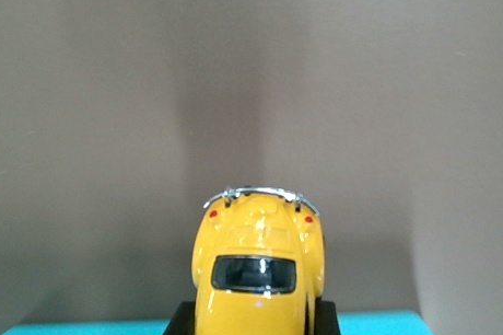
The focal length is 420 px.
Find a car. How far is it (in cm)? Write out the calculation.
Pixel: (258, 257)
Endpoints: (195, 310), (314, 310)
Size in the image = 314 − 195 = 119 px
True size ≈ 3.8 cm
Depth = focal length × true size / size in the image = 420 × 3.8 / 119 = 13.4 cm
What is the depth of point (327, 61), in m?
0.27
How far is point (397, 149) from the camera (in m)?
0.28
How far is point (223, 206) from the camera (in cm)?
15.1
